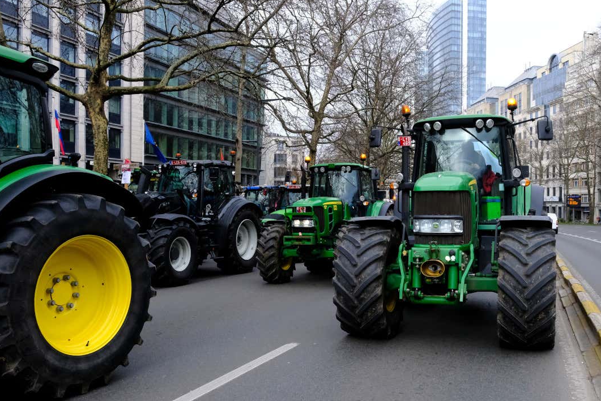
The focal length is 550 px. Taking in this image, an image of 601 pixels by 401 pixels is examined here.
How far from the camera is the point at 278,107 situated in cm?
2286

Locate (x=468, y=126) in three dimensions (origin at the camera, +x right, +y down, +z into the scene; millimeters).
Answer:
(2293, -1007, 7517)

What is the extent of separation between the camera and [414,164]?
310 inches

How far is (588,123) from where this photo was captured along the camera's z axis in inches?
2439

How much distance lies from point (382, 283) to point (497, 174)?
2625 millimetres

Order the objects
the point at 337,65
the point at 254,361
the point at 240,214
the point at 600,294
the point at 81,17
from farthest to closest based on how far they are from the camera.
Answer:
the point at 337,65 > the point at 81,17 > the point at 240,214 > the point at 600,294 > the point at 254,361

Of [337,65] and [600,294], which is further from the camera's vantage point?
[337,65]

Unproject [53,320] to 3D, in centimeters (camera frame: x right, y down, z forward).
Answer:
(-194, 94, 433)

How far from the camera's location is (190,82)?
14941 millimetres

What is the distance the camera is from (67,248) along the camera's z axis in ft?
14.5

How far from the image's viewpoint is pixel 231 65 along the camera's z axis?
1669cm

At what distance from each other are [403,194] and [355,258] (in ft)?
6.97

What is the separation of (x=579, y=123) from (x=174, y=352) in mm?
63591

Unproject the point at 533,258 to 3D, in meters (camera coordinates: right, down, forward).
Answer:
(2.39, 0.60, 5.65)

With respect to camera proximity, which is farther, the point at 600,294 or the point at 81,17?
the point at 81,17

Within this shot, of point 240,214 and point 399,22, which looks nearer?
point 240,214

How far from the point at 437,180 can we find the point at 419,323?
197 centimetres

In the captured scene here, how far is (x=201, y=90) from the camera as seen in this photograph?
64.2 ft

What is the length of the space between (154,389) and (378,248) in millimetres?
2752

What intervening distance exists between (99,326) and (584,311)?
6.33 metres

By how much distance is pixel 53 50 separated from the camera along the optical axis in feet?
109

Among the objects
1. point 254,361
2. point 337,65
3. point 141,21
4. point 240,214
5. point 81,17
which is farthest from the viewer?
point 141,21

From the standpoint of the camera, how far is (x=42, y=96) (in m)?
4.52
